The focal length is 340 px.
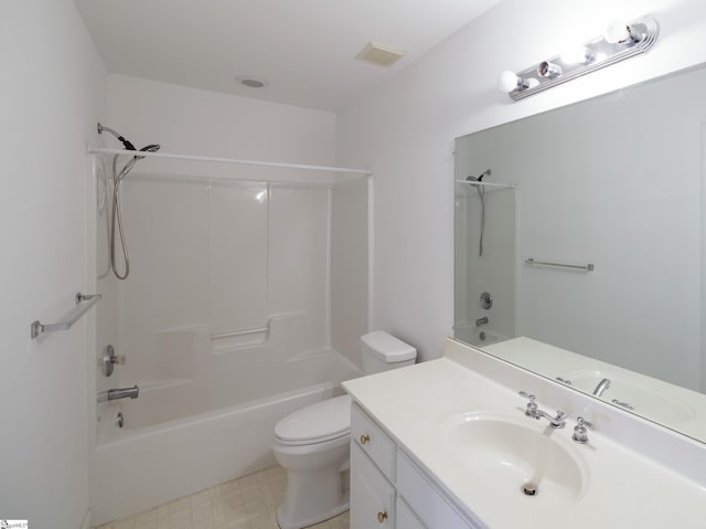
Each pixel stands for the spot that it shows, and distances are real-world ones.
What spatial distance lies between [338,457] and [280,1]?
2.10 metres

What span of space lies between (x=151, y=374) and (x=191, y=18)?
6.98ft

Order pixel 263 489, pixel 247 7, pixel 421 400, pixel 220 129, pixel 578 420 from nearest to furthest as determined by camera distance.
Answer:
pixel 578 420 → pixel 421 400 → pixel 247 7 → pixel 263 489 → pixel 220 129

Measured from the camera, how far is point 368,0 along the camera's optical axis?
1.39 m

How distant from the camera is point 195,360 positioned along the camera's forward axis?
2432 mm

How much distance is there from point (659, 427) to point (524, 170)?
93cm

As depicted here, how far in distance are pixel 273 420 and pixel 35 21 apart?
2.05m

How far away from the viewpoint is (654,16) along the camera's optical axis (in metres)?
0.94

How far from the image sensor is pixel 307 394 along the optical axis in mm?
2219

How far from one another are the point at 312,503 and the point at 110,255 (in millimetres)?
1828

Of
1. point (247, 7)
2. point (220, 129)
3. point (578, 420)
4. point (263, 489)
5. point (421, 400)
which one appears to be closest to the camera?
point (578, 420)

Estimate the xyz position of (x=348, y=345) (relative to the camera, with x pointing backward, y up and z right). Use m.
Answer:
(-2.67, -0.64, -0.04)

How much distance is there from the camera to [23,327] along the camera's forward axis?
3.29 feet

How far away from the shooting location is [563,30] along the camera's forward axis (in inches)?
45.9

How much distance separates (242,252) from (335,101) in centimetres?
135

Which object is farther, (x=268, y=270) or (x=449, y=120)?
(x=268, y=270)

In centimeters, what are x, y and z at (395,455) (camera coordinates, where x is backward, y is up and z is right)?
(-103, -58, 13)

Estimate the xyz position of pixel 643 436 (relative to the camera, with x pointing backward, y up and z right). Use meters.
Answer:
(-0.92, -0.47, 0.80)

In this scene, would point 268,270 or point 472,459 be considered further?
point 268,270

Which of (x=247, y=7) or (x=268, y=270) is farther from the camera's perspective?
(x=268, y=270)

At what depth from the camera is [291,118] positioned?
105 inches

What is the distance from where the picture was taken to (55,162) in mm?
1242

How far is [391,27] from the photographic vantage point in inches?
61.5
